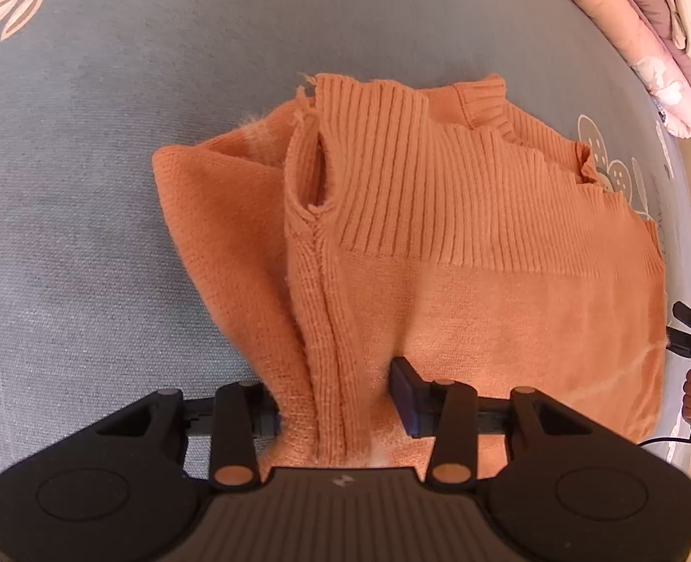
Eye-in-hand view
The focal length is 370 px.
the orange knit sweater at pixel 446,242 depth (from camera) - 17.3 centimeters
nearer to lens (point 38,323 / point 452,89) - Point 38,323
distance between the blue printed bedsheet at pixel 74,193 and the orange knit sweater at pixel 446,242 - 17.2 centimeters
nearest to cam (point 465,31|point 75,79) - Point 75,79
